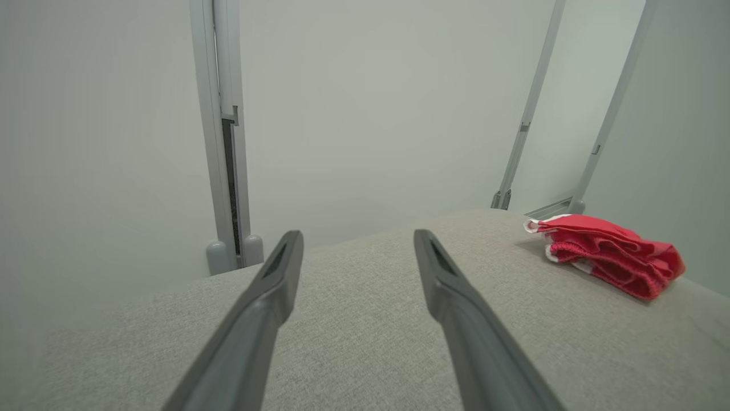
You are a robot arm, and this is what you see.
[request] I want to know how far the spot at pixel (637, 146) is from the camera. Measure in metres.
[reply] roughly 0.863 metres
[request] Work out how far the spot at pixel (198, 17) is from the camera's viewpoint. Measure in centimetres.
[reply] roughly 42.0 centimetres
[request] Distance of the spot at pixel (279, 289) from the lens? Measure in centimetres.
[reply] roughly 7.7 centimetres
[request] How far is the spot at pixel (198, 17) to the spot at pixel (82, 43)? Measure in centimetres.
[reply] roughly 15.9 centimetres
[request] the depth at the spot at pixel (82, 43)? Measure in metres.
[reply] roughly 0.358 metres
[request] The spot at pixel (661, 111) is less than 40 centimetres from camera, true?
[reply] no
